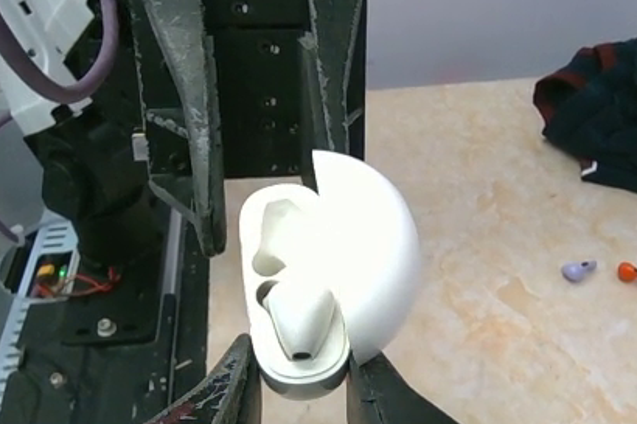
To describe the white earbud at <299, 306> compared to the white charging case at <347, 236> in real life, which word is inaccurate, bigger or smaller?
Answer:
Bigger
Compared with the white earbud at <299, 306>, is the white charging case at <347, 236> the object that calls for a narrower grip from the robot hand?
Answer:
No
